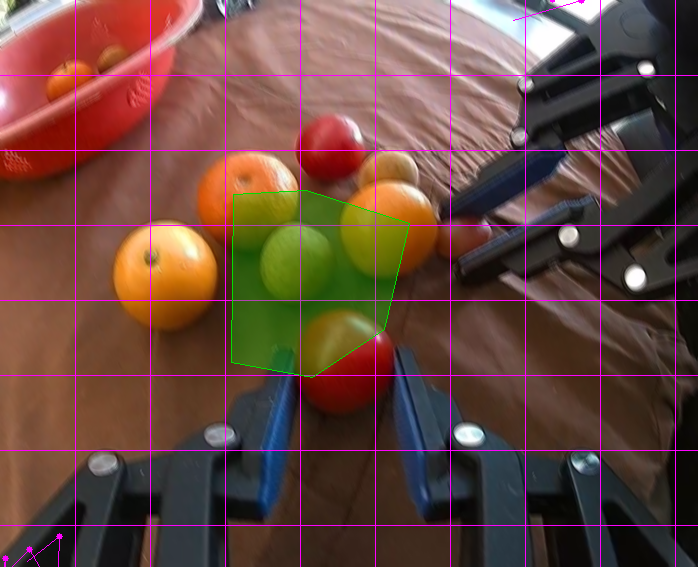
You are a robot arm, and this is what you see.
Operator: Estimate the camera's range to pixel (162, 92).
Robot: 21.1 centimetres
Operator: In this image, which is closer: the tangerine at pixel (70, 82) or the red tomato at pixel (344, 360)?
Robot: the red tomato
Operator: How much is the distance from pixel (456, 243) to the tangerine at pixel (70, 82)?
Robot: 25.8 centimetres
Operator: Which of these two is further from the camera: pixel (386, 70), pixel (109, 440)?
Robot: pixel (386, 70)
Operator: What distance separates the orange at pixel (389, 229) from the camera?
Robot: 13.2 centimetres
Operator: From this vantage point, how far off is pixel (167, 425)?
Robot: 11.7 centimetres
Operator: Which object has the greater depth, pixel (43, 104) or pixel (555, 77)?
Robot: pixel (43, 104)
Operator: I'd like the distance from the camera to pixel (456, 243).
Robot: 15.3 centimetres
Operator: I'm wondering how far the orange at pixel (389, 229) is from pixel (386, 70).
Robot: 16.3 centimetres
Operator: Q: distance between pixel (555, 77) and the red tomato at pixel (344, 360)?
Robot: 13.9 centimetres
